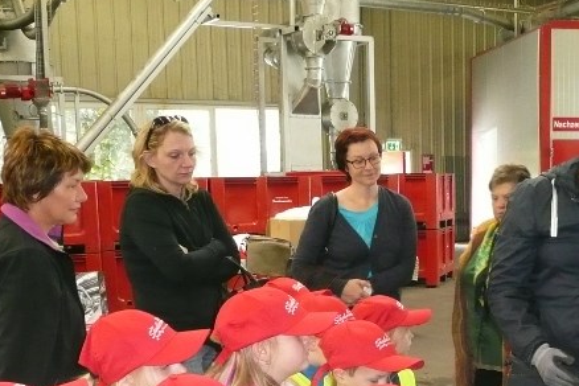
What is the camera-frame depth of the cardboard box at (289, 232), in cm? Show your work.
Edges: (268, 228), (303, 228)
Actual span across the view ≈ 23.1 cm
Apparent span = 303 − 268 = 35 px
Focal length ≈ 790 px
Distance = focal length × actual span ÷ apparent span = 790 × 23.1 ÷ 35 = 521.4 cm
